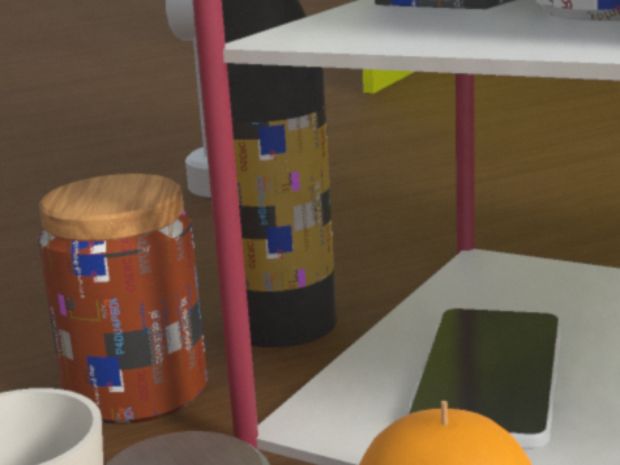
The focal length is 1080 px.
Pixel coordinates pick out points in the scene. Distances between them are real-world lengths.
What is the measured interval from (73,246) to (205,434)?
0.424ft

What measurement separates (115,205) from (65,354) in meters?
0.09

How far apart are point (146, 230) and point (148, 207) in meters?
0.01

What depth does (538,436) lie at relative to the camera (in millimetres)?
553

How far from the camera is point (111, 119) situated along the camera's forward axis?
1346 millimetres

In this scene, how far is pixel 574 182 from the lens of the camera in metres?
0.99

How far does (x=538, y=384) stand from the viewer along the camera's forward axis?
1.980 feet

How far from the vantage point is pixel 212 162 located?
0.53 m

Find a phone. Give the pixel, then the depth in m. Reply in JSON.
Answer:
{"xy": [494, 370], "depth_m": 0.622}

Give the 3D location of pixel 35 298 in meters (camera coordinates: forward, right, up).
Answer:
(0.803, -0.207, -0.050)

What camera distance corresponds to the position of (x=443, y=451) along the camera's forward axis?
43.9 centimetres

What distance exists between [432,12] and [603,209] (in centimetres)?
40.2

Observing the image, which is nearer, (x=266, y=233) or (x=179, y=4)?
(x=266, y=233)

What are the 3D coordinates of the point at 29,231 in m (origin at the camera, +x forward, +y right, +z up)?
(0.951, -0.250, 0.001)

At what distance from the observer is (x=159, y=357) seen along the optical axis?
1.973ft

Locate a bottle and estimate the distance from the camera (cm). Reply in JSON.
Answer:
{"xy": [276, 136], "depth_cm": 65.3}

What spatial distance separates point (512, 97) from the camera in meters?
1.32
